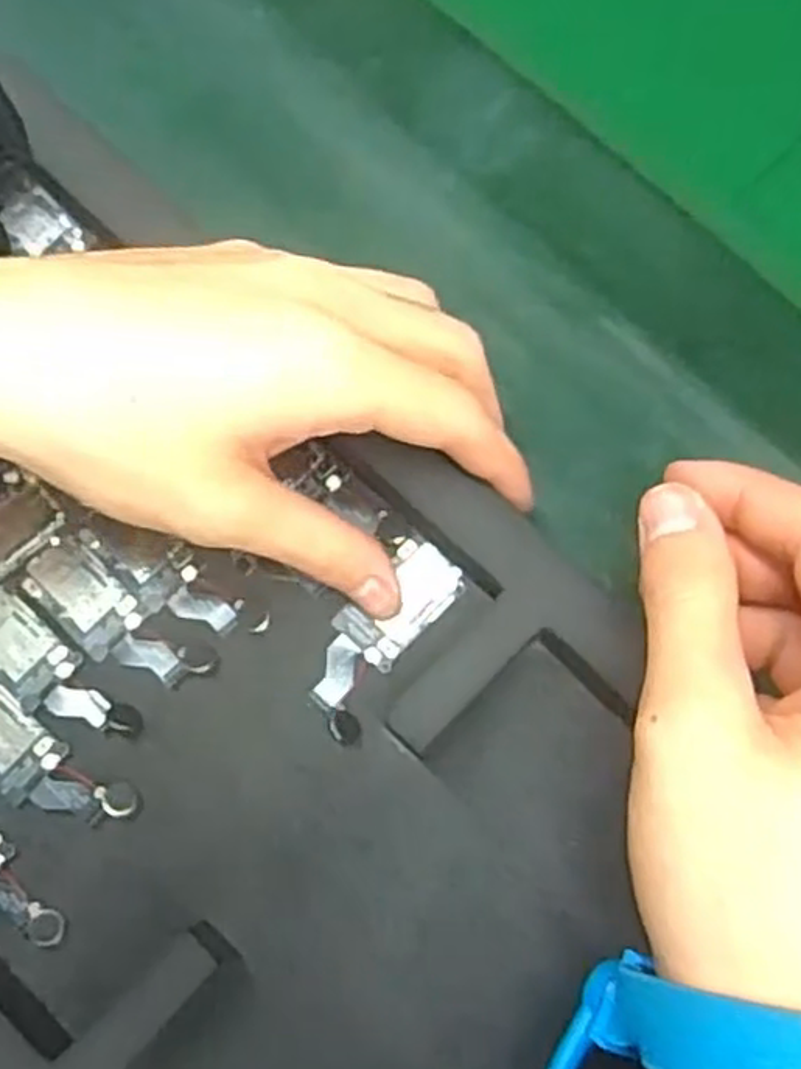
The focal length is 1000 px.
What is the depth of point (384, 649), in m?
0.300
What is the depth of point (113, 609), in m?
0.305
